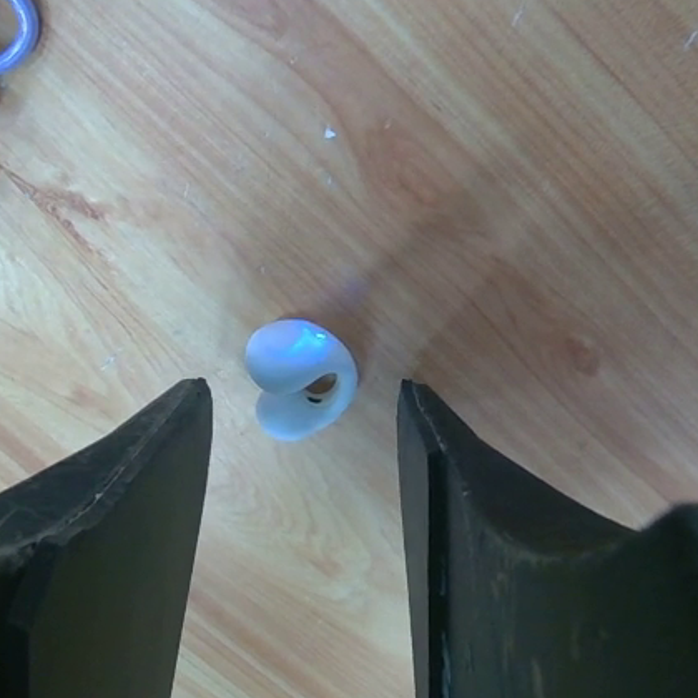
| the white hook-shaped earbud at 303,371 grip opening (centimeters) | 2.1 |
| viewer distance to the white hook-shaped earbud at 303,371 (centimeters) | 14.9 |
